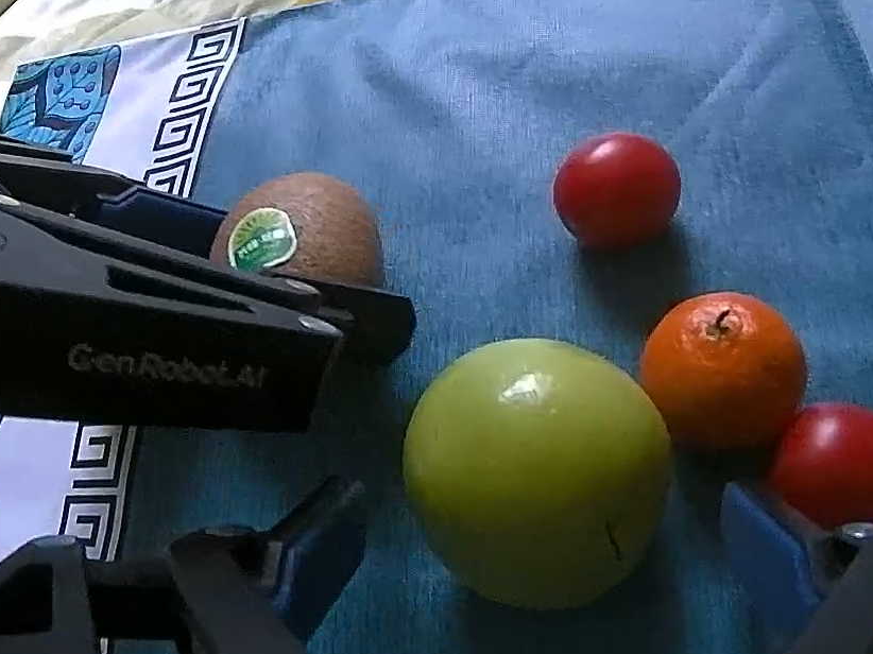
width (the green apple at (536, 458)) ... 0.047 meters.
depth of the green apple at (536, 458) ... 0.122 meters.
